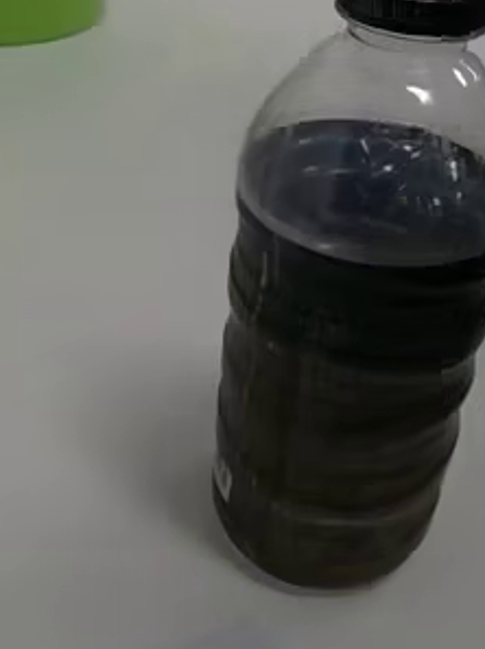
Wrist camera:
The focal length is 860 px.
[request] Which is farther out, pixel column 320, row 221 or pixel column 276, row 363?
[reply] I think pixel column 276, row 363.
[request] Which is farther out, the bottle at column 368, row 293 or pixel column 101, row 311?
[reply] I think pixel column 101, row 311.
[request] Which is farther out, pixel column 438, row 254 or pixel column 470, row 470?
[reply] I think pixel column 470, row 470.
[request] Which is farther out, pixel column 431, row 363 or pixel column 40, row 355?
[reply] I think pixel column 40, row 355.
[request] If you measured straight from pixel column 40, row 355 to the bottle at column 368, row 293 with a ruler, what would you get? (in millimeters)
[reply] They're about 176 millimetres apart.
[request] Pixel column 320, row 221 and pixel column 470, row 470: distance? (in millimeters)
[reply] My estimate is 147 millimetres.
